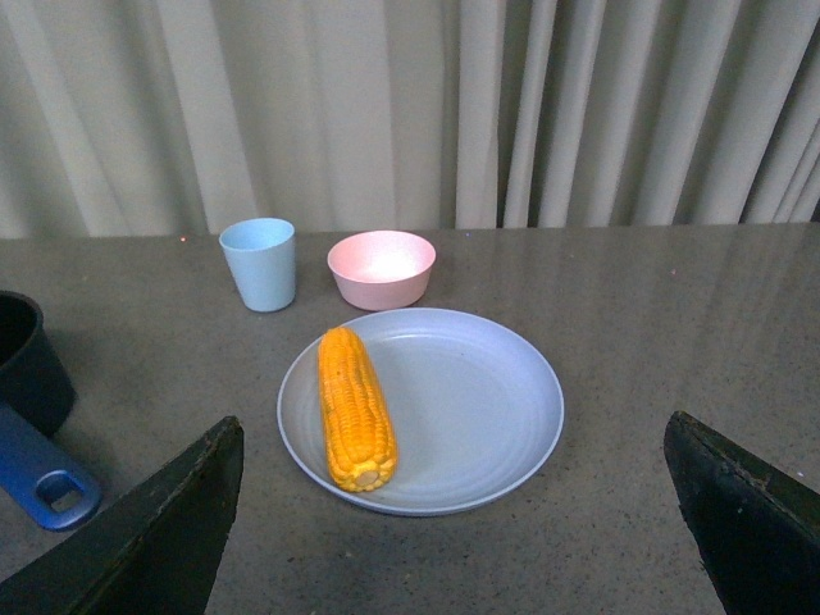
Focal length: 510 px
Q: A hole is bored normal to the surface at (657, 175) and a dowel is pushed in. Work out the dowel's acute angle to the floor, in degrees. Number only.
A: 5
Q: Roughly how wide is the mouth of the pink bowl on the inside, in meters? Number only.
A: 0.109
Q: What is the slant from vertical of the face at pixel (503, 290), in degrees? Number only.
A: 90
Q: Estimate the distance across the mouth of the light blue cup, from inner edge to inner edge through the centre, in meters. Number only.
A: 0.070
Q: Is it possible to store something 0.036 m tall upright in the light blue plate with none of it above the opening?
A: No.
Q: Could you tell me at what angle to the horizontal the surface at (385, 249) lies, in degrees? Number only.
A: 56
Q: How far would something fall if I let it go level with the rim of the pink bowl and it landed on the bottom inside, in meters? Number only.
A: 0.040
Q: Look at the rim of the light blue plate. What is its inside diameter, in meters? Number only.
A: 0.200
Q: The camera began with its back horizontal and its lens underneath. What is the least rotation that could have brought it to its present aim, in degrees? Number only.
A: 57
